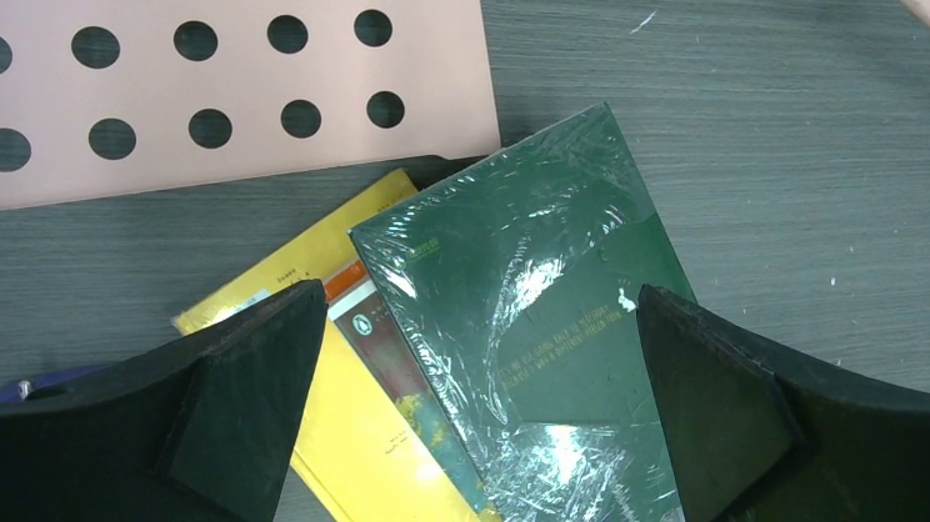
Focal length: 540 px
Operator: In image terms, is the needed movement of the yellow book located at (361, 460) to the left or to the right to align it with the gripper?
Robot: Right.
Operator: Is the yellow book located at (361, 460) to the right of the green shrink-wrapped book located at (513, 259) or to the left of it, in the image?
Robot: Left.
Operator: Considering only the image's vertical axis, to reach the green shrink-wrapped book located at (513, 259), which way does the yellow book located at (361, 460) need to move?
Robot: Up.
